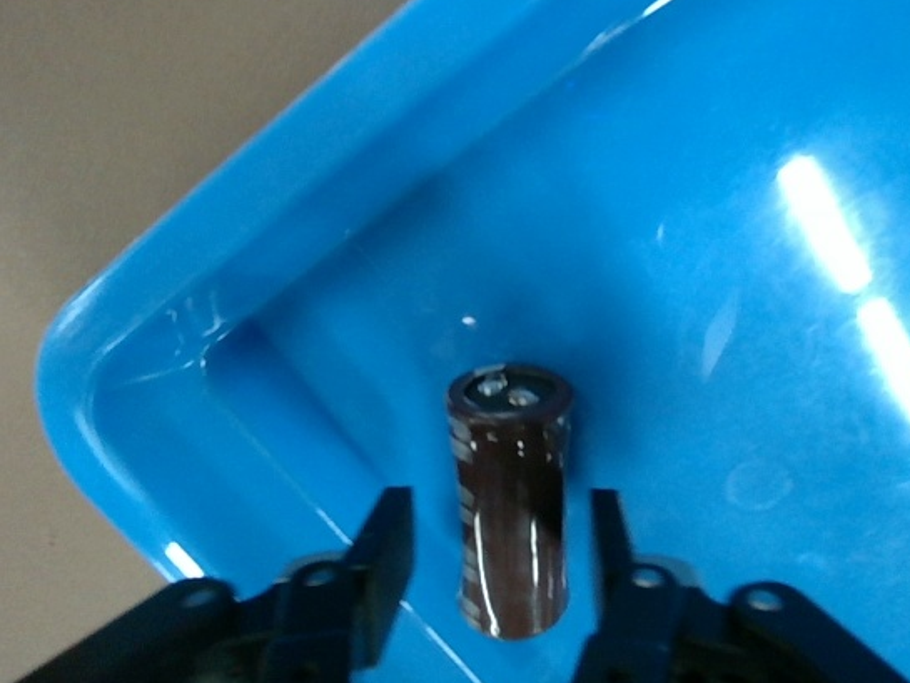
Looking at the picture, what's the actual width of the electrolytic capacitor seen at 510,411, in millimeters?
23mm

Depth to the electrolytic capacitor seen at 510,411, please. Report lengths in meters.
0.140m

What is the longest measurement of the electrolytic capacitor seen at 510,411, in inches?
2.6in

